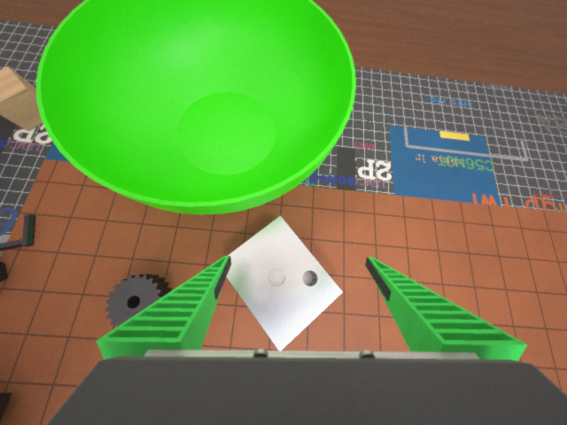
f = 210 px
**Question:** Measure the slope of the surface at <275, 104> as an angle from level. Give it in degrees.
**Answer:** 28°.

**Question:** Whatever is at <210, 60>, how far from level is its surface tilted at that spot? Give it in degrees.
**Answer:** 37°.

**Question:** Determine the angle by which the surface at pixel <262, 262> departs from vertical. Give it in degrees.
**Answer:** 90°.

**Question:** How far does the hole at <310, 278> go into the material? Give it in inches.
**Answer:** 0.9 inches.

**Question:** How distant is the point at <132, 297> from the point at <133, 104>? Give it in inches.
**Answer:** 7.5 inches.

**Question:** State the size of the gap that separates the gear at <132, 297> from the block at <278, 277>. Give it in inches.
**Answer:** 2.0 inches.

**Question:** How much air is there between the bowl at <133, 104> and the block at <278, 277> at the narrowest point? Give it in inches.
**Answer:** 0.7 inches.

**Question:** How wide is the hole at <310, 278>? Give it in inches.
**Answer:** 0.5 inches.

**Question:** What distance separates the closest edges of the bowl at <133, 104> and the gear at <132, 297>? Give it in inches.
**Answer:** 2.4 inches.

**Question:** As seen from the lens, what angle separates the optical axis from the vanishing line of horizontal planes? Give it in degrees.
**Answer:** 73°.

